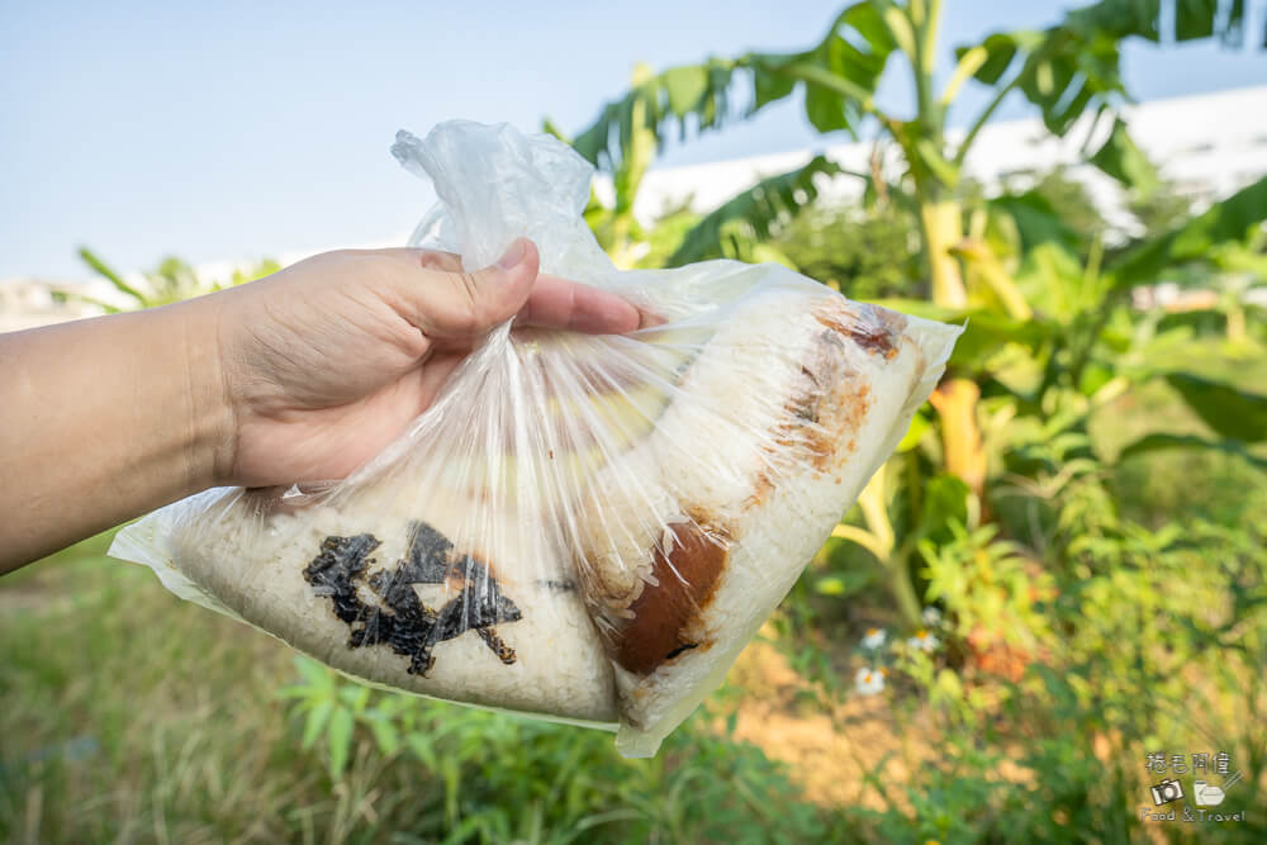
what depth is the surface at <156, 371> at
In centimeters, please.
Looks like 28.3cm.
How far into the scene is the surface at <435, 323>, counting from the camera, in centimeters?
Maybe 30.5cm.
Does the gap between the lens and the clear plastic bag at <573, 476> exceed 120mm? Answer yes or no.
yes
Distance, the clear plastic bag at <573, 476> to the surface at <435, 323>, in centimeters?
They're about 6.7cm apart.
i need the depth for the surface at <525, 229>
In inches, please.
About 12.9in from the camera.
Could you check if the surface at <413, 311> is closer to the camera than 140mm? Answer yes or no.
no
